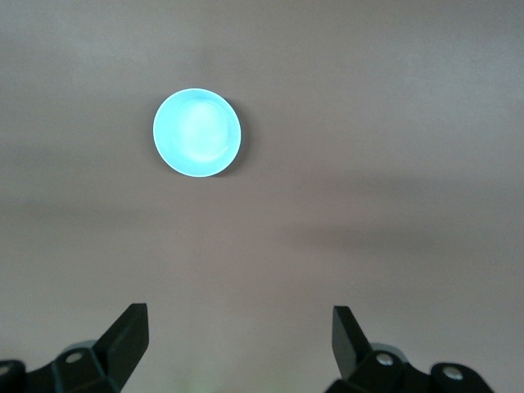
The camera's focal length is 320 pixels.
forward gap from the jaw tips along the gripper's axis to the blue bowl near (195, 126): 31.9 centimetres
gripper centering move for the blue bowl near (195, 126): 8.7 centimetres left, then 12.9 centimetres up
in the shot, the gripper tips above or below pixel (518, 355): above
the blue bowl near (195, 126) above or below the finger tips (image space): above
